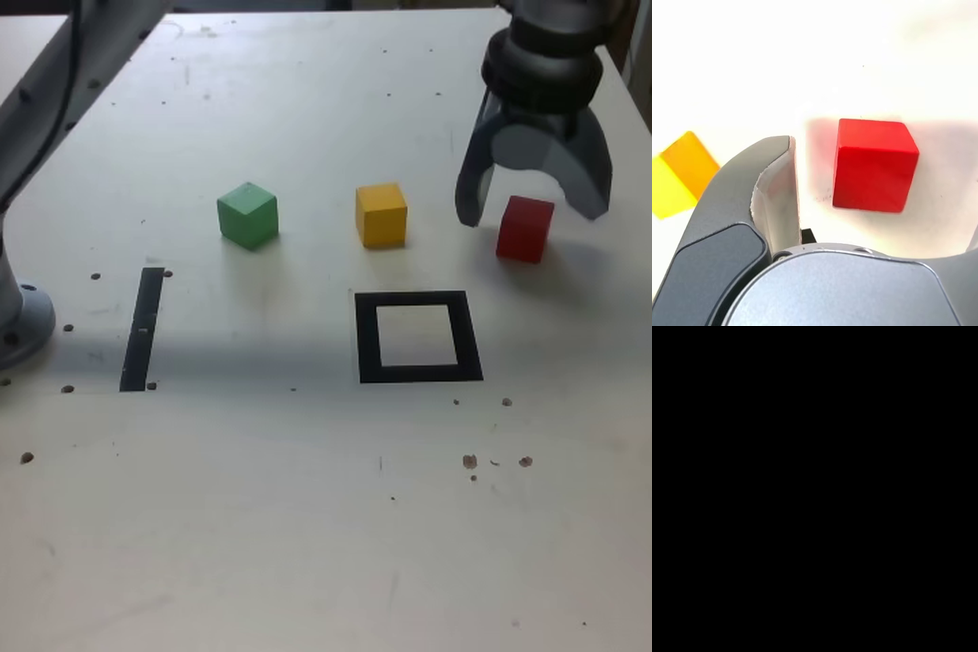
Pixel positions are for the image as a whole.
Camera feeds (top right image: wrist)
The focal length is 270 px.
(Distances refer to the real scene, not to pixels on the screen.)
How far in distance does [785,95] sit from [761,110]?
0.02m

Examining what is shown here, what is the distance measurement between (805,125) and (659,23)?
0.356ft

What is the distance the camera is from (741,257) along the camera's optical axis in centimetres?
6.4

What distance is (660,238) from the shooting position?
0.25 meters

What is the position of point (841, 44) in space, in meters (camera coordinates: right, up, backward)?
(0.015, 0.066, -0.150)

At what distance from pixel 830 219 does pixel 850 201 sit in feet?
0.22

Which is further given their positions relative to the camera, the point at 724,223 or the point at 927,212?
the point at 927,212

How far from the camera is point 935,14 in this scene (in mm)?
140

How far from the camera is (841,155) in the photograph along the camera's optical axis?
13.9 cm

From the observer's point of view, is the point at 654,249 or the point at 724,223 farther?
the point at 654,249

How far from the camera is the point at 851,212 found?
0.21 m

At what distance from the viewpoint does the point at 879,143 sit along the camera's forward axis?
141mm

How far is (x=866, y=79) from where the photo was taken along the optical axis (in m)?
0.16

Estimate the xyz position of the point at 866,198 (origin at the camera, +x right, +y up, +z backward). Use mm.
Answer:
(28, -20, -151)

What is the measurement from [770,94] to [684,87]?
5.9cm

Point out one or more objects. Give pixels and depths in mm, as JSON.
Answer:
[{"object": "red cube", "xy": [874, 166], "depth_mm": 141}]

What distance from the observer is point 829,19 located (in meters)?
0.14

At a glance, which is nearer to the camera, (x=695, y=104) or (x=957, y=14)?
(x=957, y=14)
